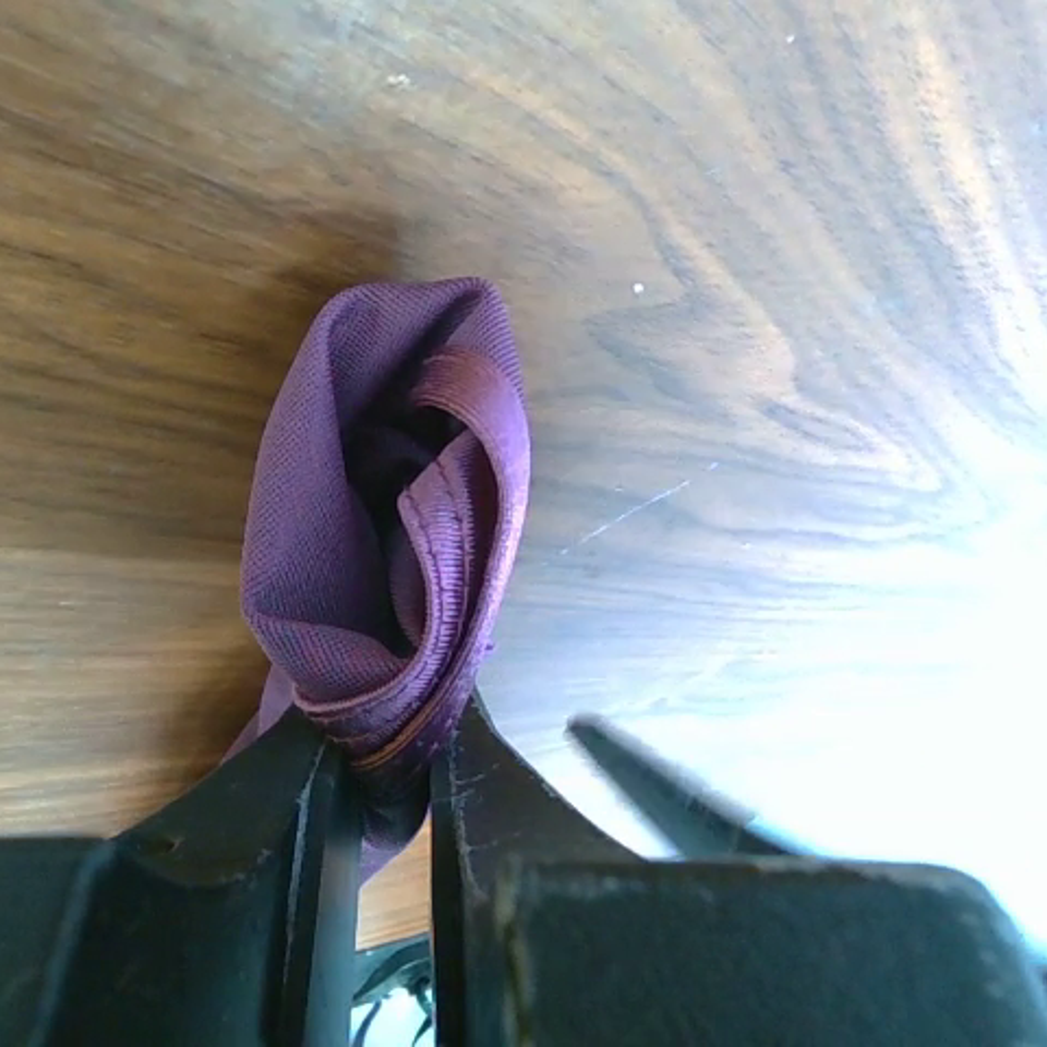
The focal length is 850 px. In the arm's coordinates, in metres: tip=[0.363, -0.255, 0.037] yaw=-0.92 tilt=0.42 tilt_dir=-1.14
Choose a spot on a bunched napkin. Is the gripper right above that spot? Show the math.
Bunched napkin: pixel (378, 502)
Going straight down, the gripper lands at: (351, 564)
Offset right in the picture ≈ 0.000 m
Offset up in the picture ≈ 0.040 m
Picture right, in the arm's axes = (cos(yaw), sin(yaw)) = (cos(-0.92), sin(-0.92)) = (0.606, -0.796)
Picture up, in the arm's axes = (-sin(yaw), cos(yaw)) = (0.796, 0.606)
Move = offset right * picture right + offset up * picture up = 0.000 * (0.606, -0.796) + 0.040 * (0.796, 0.606) = (0.032, 0.024) m
Target = tip + move = (0.363, -0.255) + (0.032, 0.024) = (0.395, -0.231) m
Distance to move = sqrt(0.032^2 + 0.024^2) = 0.040 m
Lined up (within 0.02 m)? 0.040 >= 0.02, so no
